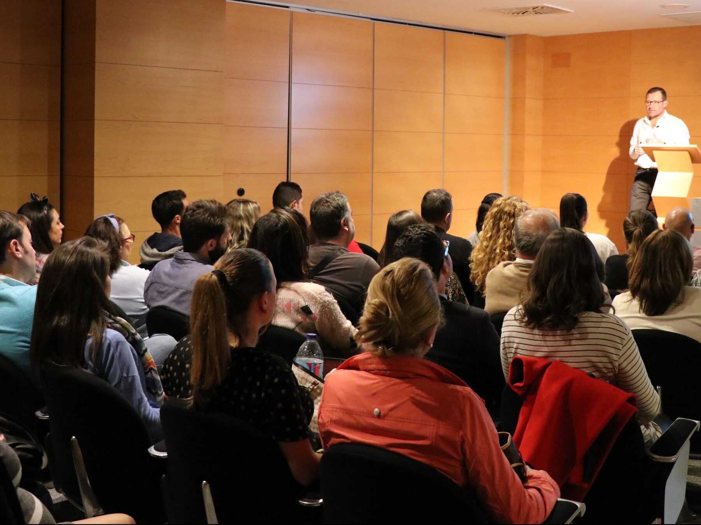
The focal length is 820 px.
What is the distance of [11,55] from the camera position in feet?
21.5

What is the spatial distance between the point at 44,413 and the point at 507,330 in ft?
5.19

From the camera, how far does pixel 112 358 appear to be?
2.53m

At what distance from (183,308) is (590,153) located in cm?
836

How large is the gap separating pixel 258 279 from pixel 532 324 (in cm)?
92

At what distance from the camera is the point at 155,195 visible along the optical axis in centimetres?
703

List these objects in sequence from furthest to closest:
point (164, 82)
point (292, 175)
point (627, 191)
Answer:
point (627, 191) > point (292, 175) > point (164, 82)

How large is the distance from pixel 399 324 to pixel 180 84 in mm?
5594

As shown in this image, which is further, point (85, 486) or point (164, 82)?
point (164, 82)

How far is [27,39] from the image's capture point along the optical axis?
6652 mm

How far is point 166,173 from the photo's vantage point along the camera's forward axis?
23.2 feet

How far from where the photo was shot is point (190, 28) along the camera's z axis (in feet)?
23.2

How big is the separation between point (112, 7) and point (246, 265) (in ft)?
16.6

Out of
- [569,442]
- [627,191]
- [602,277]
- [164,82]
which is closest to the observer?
[569,442]

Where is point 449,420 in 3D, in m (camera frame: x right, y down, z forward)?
(0.22, 0.35, 1.81)

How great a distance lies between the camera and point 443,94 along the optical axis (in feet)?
33.7

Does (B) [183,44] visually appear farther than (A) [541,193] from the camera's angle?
No

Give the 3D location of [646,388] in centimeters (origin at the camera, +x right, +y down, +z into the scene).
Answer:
(91, 39, 254)

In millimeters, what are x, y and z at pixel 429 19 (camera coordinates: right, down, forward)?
(920, -2840, 9646)

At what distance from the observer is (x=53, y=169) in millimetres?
6942

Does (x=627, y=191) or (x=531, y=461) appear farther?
(x=627, y=191)

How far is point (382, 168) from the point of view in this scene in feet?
31.8

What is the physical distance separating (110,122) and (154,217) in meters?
1.20
